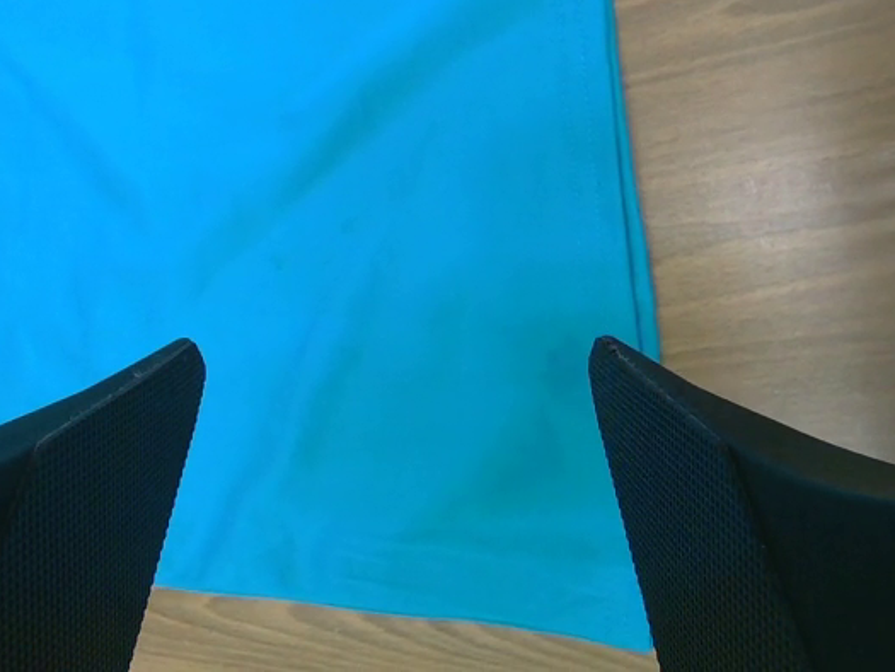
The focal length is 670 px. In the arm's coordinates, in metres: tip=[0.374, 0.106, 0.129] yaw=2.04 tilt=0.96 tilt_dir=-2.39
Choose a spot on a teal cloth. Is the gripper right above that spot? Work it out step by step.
Teal cloth: pixel (275, 108)
Spot straight below the gripper: (515, 327)
Gap right in the image: about -0.103 m
Gap up in the image: about 0.095 m
Image right, in the arm's axes = (cos(yaw), sin(yaw)) = (cos(2.04), sin(2.04)) = (-0.452, 0.892)
Image up, in the arm's axes = (-sin(yaw), cos(yaw)) = (-0.892, -0.452)
Move = gap right * image right + gap up * image up = -0.103 * (-0.452, 0.892) + 0.095 * (-0.892, -0.452) = (-0.038, -0.135) m
Target = tip + move = (0.374, 0.106) + (-0.038, -0.135) = (0.336, -0.029) m
Length of the move = sqrt((-0.038)^2 + (-0.135)^2) = 0.140 m
Lined up (within 0.02 m)? 0.140 >= 0.02, so no
